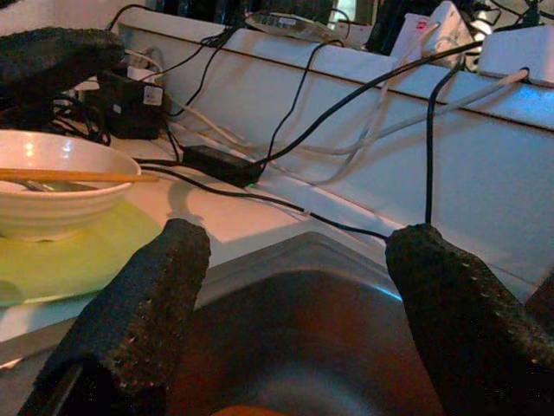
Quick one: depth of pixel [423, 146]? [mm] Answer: I'd say 408 mm.
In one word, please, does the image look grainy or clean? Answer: Grainy
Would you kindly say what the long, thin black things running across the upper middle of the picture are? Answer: Cables
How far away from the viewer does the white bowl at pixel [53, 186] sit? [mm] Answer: Approximately 270 mm.
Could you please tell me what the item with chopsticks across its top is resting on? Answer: A yellow-green plate
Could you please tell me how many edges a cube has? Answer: Twelve edges
